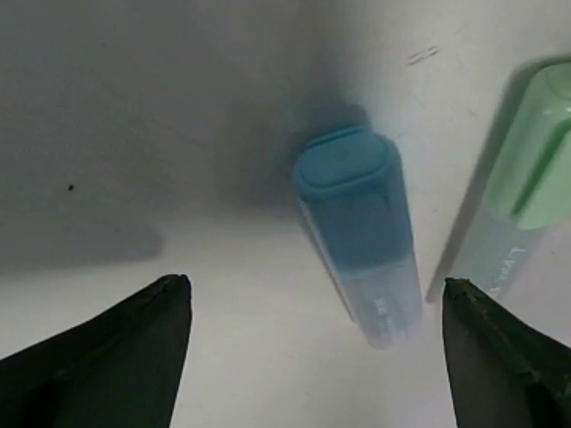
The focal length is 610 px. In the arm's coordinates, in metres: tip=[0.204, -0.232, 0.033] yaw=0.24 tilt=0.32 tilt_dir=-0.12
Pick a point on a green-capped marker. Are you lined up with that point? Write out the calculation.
Green-capped marker: pixel (567, 129)
Spot straight below the gripper: (292, 222)
Gap right in the image: about 0.060 m
Gap up in the image: about 0.033 m
Image right, in the arm's axes = (cos(yaw), sin(yaw)) = (cos(0.24), sin(0.24)) = (0.971, 0.238)
Image up, in the arm's axes = (-sin(yaw), cos(yaw)) = (-0.238, 0.971)
Move = gap right * image right + gap up * image up = 0.060 * (0.971, 0.238) + 0.033 * (-0.238, 0.971) = (0.050, 0.046) m
New position = tip + move = (0.204, -0.232) + (0.050, 0.046) = (0.254, -0.186) m
Distance to move = sqrt(0.050^2 + 0.046^2) = 0.068 m
Lined up (within 0.02 m)? 0.068 >= 0.02, so no
